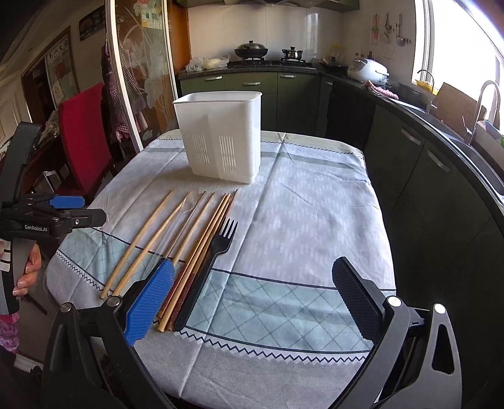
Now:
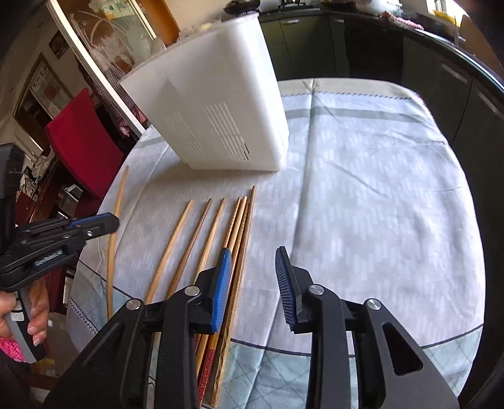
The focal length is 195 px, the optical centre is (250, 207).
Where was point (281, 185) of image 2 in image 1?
[250, 191]
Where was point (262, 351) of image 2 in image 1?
[228, 274]
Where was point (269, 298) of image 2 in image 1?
[235, 244]
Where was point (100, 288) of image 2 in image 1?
[100, 239]
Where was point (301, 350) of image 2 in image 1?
[253, 274]
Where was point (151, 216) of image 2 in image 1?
[159, 196]
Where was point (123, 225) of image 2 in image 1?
[131, 200]
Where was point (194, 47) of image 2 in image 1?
[228, 105]
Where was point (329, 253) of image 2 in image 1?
[273, 225]
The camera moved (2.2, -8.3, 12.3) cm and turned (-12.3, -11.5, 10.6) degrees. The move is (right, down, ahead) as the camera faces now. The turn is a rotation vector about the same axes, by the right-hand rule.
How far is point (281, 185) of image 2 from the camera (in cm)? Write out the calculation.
In image 1: (250, 191)
Lens distortion: small
Without the rotation = (250, 191) rotated by (12.3, 11.5, -10.6) degrees = (283, 143)
Disparity in y = 143 - 185 = -42 px
Pixels from centre = 143 - 207 = -64 px
Depth = (focal length * move down - pixels from centre * move ahead) / disparity = (195 * (-8.3) - (-64) * 12.3) / (-42) = (-1618.5 - (-787.2)) / (-42) = -831.3 / (-42) = 19.8 cm
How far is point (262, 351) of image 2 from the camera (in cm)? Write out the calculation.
In image 1: (228, 274)
Lens distortion: too large to triangulate
Estimated depth ≈ 12.4 cm
